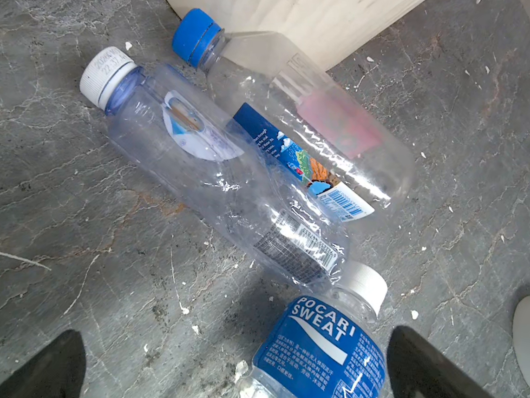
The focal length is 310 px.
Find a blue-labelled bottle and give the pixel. 318,371
